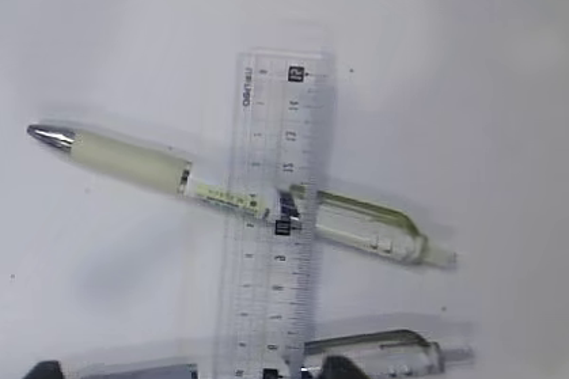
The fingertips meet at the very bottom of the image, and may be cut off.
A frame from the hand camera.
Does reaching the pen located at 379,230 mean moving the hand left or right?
Right
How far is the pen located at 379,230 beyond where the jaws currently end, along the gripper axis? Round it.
Around 10 cm
